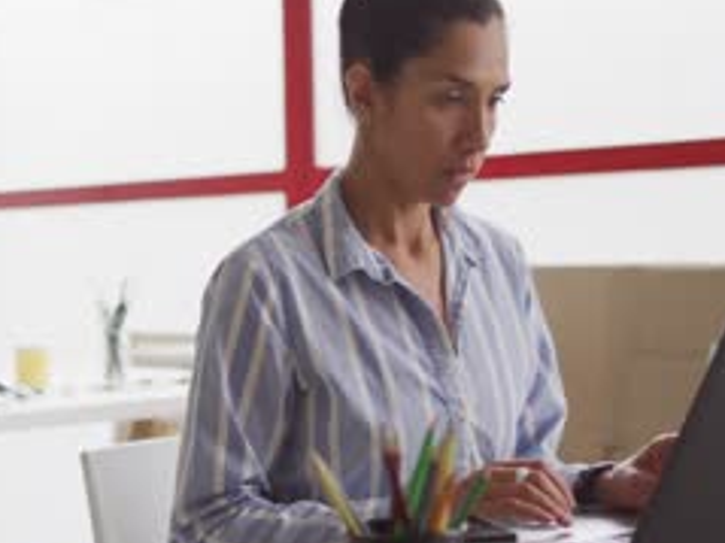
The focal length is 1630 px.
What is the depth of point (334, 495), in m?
1.136
